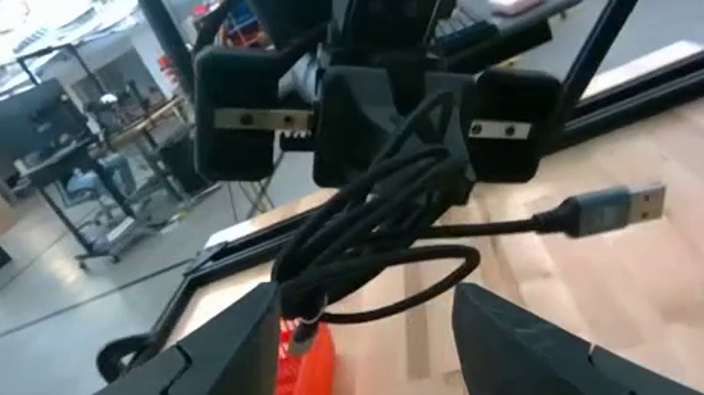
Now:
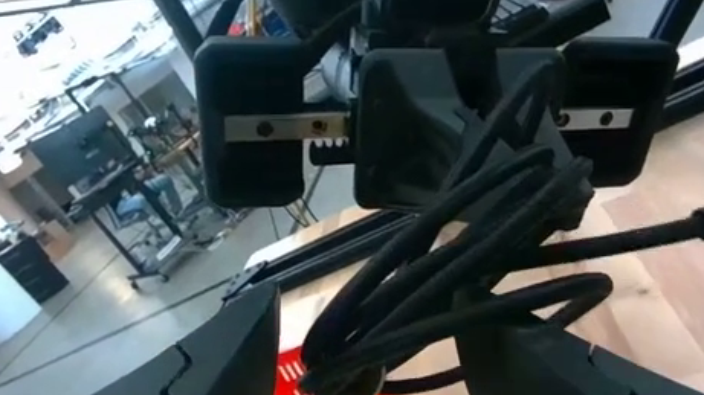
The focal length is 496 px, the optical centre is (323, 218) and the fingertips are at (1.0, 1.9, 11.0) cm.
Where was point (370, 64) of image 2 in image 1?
[331, 77]
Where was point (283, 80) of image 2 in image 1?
[262, 82]
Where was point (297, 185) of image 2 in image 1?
[268, 165]
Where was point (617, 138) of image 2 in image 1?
[519, 146]
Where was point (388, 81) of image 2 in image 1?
[344, 91]
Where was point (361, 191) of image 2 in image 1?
[318, 173]
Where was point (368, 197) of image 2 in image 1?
[324, 178]
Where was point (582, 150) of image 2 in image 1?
[491, 153]
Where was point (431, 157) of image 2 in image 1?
[371, 151]
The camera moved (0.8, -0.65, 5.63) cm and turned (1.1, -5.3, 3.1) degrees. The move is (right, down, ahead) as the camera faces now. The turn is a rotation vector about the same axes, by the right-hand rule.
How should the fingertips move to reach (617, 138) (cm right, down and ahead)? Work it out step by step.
Match in image 1: (519, 146)
Lens distortion: small
With the camera's turn undone = (519, 146) rotated by (-1.1, 5.3, -3.1) degrees = (569, 141)
Parallax in x = 569 - 617 = -48 px
Pixels from centre = 569 - 323 = 246 px
Depth = (focal length · move right - pixels from centre · move ahead) / parallax = (496 · 0.8 - 246 · 5.63) / (-48) = (396.8 - 1384.98) / (-48) = -988.18 / (-48) = 20.6 cm
Right of the camera ≈ 12.4 cm
Down from the camera ≈ -3.4 cm
From the fingertips = (right, down, depth) - fingertips = (12.4, -3.4, 20.6) - (1.0, 1.9, 11.0) = (11.4, -5.3, 9.6) cm
Between the fingers? no
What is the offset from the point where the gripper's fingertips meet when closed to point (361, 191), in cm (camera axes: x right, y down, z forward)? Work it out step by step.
Match in image 1: (318, 173)
Lens distortion: small
With the camera's turn undone = (318, 173) rotated by (-1.1, 5.3, -3.1) degrees = (362, 182)
Parallax in y = 182 - 191 = -9 px, too small to triangulate
Depth ≈ 18.5 cm
Right of the camera = (x - centre x) · depth / focal length = (361 - 323) · 18.5 / 496 = 1.4 cm
Down from the camera = (y - centre y) · depth / focal length = (191 - 218) · 18.5 / 496 = -1.0 cm
From the fingertips = (right, down, depth) - fingertips = (1.4, -1.0, 18.5) - (1.0, 1.9, 11.0) = (0.4, -2.9, 7.5) cm
Between the fingers? no
